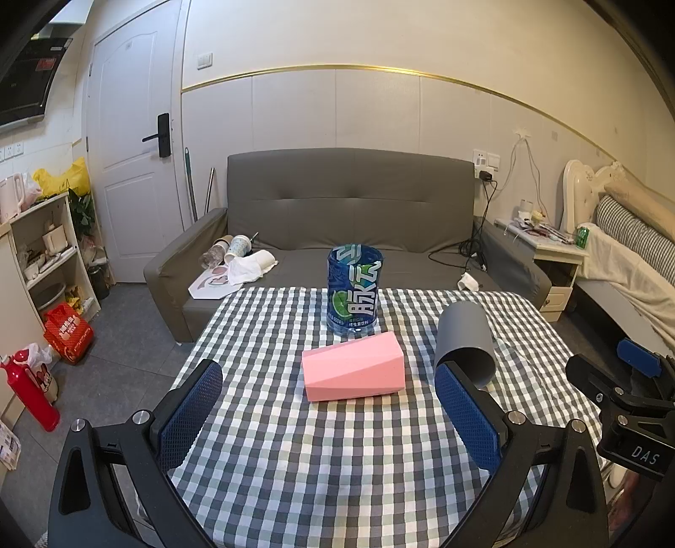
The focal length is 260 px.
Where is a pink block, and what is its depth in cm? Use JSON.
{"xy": [362, 368], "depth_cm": 23.0}
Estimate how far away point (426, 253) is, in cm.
109.8
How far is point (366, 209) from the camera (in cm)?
107.8
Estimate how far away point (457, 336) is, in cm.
24.5
